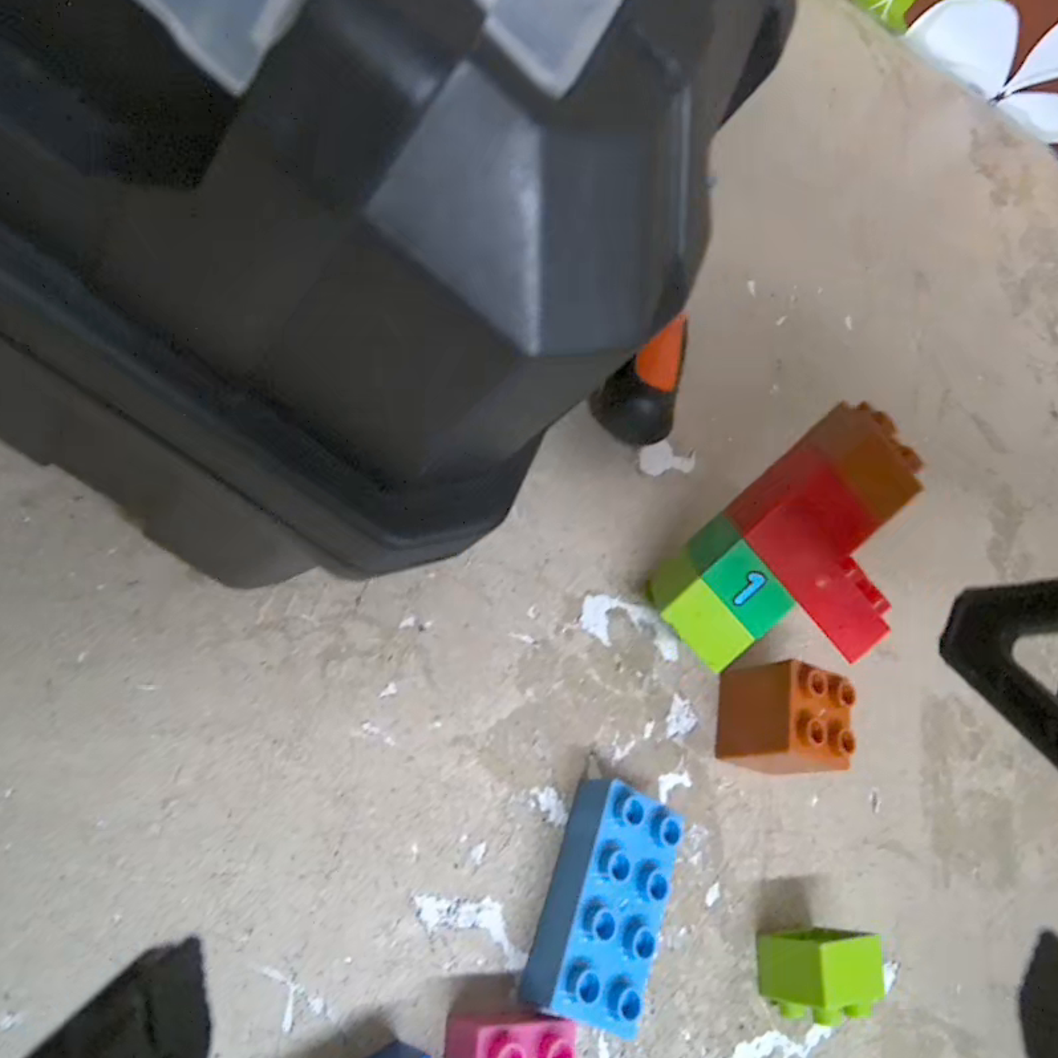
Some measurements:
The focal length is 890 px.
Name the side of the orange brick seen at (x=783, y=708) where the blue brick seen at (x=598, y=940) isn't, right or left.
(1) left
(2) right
(2) right
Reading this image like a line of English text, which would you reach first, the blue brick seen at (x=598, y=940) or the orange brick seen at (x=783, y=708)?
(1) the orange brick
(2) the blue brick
(2) the blue brick
